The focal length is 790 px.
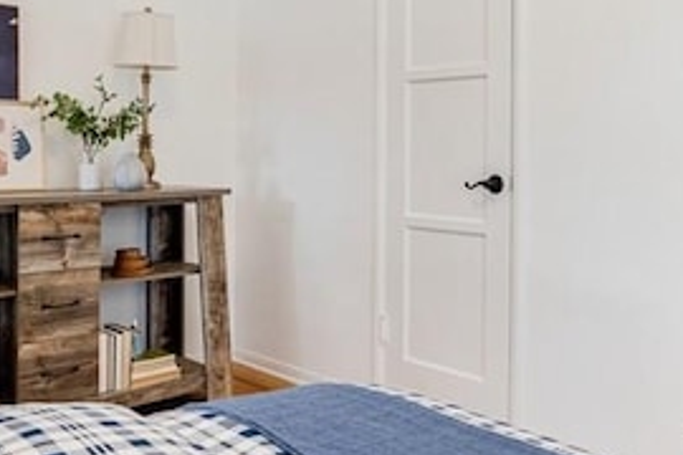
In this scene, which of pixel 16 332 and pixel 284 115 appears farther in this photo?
pixel 284 115

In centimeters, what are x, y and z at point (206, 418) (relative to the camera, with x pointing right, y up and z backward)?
(-24, -33, -144)

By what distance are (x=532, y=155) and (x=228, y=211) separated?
184cm

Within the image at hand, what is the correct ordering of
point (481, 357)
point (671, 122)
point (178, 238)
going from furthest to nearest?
1. point (178, 238)
2. point (481, 357)
3. point (671, 122)

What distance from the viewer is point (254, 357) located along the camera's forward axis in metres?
4.08

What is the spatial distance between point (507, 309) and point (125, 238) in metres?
1.76

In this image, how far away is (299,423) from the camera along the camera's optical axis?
4.57ft

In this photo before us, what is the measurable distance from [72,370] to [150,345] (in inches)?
29.5

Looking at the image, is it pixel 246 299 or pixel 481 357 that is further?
pixel 246 299

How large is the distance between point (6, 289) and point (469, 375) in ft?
5.69

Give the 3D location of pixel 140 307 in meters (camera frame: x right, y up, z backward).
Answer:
(-0.94, -0.36, -3.74)

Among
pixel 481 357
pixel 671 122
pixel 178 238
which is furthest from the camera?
pixel 178 238

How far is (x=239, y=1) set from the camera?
400cm

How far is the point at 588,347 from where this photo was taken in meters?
2.71

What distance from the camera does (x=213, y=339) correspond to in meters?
3.35

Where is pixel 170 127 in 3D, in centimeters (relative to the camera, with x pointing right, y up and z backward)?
(-84, 50, -385)

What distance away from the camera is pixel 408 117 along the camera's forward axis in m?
3.25

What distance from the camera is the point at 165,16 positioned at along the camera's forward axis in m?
3.53

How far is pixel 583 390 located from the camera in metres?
2.74

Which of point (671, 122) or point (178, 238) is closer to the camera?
point (671, 122)

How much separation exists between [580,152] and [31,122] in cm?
217

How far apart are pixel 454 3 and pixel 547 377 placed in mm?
1436

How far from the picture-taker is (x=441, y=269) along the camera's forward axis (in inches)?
125
